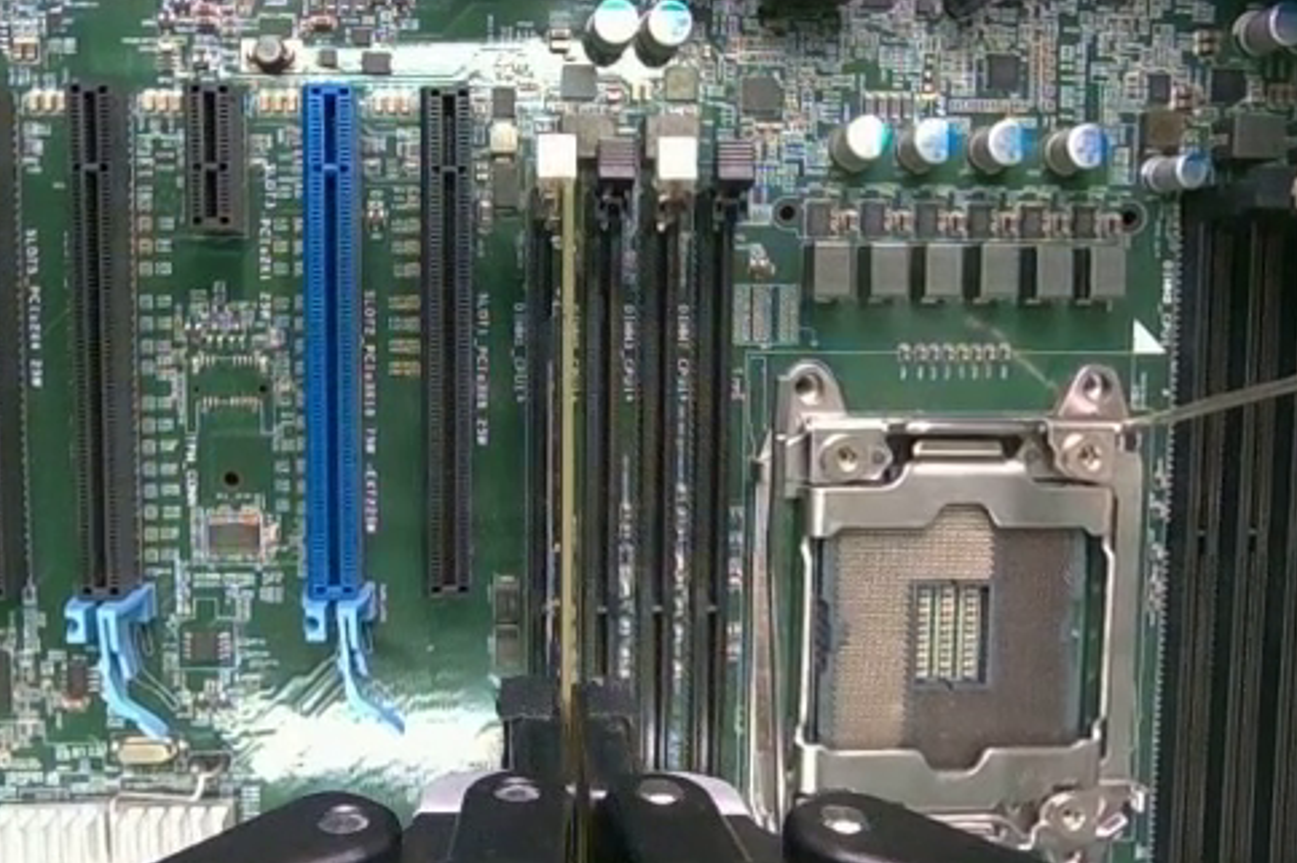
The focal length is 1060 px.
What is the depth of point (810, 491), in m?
0.195
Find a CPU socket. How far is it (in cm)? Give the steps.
Pixel: (966, 636)
Edge pixels: (802, 614), (1137, 618)
Size in pixels = sqrt((1137 - 802)**2 + (618 - 614)**2) = 335 px
Real size ~ 6.7 cm
Distance = focal length * real size / size in pixels = 1060 * 6.7 / 335 = 21.2 cm
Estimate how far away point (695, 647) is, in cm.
19.9
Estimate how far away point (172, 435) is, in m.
0.194
